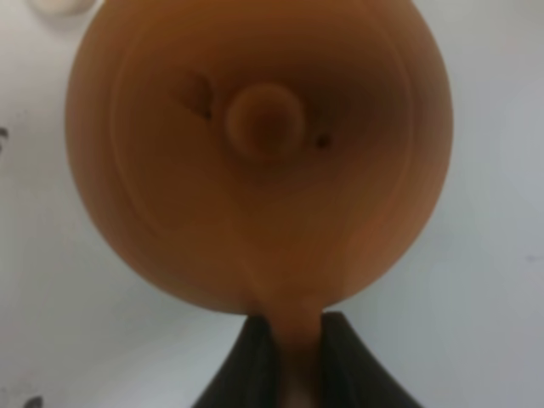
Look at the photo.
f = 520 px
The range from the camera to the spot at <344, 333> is 10 centimeters.
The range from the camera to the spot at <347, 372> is 9 centimeters.
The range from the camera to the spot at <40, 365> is 18 centimeters.
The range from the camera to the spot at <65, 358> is 19 centimeters.
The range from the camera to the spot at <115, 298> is 20 centimeters.
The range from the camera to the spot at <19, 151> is 16 centimeters.
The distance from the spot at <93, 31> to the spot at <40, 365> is 11 centimeters.
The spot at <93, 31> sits 16 centimeters from the camera.
